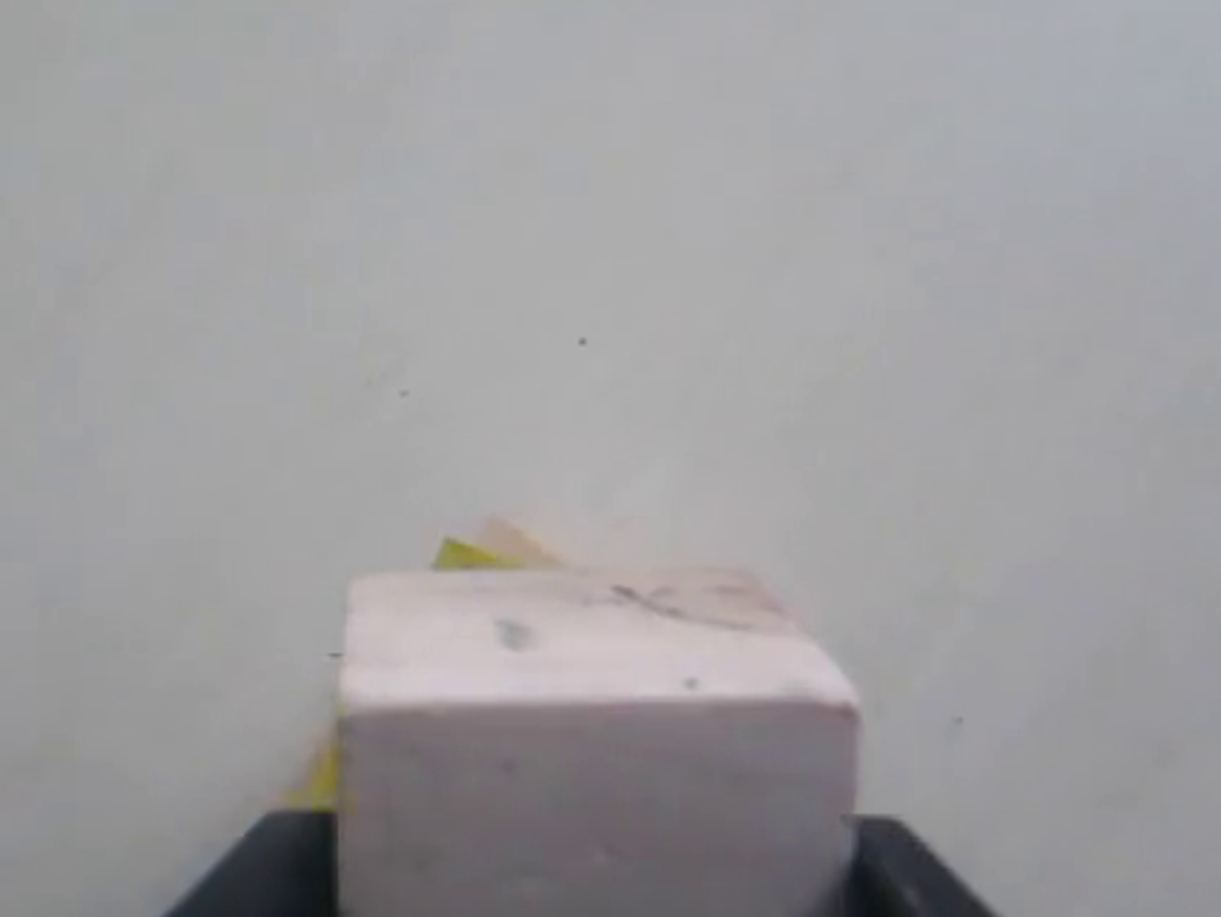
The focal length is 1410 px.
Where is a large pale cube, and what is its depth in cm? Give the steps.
Pixel: (597, 766)
Endpoints: (339, 868), (844, 868)
Span in the image = 844 − 339 = 505 px
Actual span ≈ 3.8 cm
Distance from the camera = focal length × actual span ÷ span in the image = 1410 × 3.8 ÷ 505 = 10.6 cm
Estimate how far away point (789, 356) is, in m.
0.373
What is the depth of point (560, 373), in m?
0.370
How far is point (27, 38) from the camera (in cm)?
37.4
